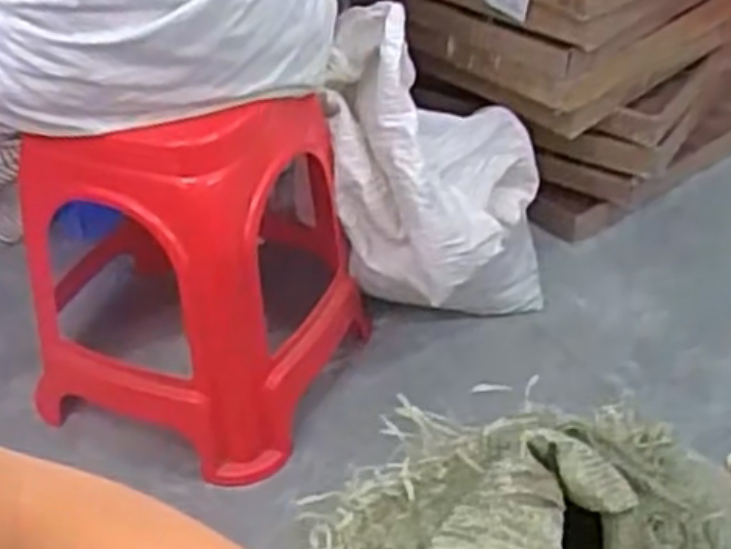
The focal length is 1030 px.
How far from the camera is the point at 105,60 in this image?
3.164ft

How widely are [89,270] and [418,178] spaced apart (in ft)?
2.017

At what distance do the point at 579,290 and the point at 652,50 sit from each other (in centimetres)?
36.7

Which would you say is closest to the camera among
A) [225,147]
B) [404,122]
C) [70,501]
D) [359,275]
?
[70,501]

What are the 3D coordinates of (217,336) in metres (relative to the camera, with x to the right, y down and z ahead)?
(-0.168, 0.070, 1.168)

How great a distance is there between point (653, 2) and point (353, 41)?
0.450m

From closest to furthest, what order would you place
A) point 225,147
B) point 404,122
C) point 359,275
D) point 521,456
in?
point 521,456, point 225,147, point 404,122, point 359,275

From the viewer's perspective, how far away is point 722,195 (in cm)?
170.2

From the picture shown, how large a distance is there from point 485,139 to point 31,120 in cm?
61.3

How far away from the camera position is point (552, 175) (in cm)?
158.8

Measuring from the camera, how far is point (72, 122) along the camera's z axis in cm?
105.2

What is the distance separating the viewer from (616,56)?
1408mm

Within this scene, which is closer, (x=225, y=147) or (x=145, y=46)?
(x=145, y=46)

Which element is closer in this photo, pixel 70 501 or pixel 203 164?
pixel 70 501

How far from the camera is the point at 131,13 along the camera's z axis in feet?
3.069

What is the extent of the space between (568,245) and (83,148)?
0.810 meters

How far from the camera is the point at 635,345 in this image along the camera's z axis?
1.484 metres

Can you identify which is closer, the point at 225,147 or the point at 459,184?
the point at 225,147

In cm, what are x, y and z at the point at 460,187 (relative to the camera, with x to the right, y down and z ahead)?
(12.4, -11.3, 134.4)

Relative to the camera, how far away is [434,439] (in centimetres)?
52.8

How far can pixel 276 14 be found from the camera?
3.329 feet

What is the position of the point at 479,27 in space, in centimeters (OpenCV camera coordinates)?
(16.1, -35.1, 145.3)

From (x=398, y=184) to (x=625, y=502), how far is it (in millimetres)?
830
